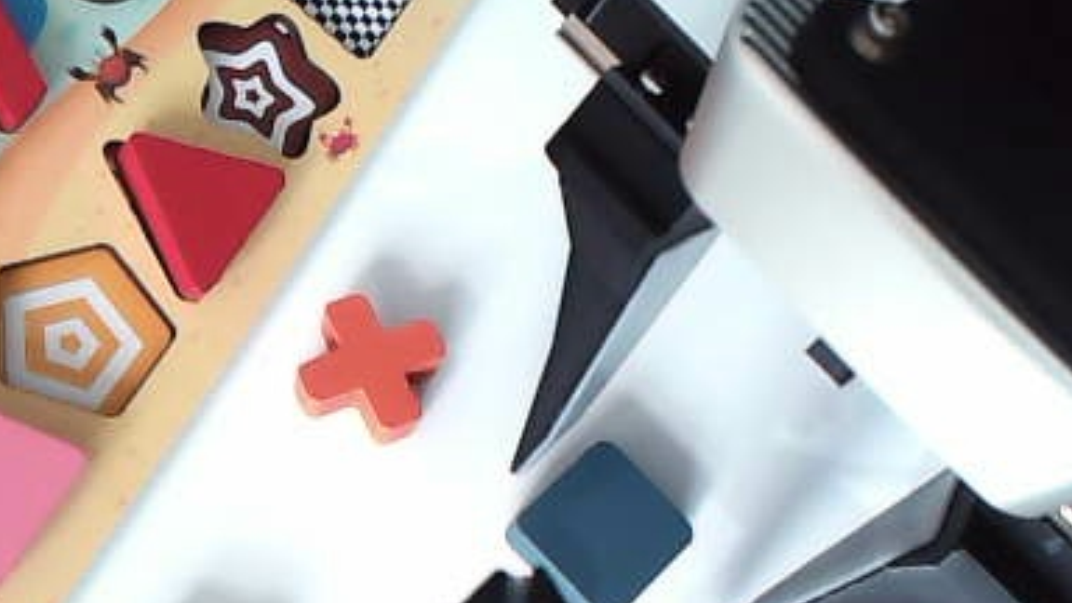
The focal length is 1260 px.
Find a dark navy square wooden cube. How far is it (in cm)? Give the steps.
Location: (601, 529)
Edges: (552, 487), (649, 583)
Apparent size = √((649 - 552)² + (583 - 487)²) = 136 px
Physical size ≈ 3.6 cm
Distance from the camera = focal length × physical size / apparent size = 1260 × 3.6 / 136 = 33.4 cm
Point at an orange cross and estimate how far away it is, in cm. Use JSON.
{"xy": [372, 372], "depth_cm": 32.1}
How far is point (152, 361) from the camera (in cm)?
30.8
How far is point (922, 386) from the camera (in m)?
0.150
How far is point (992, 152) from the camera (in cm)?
14.3
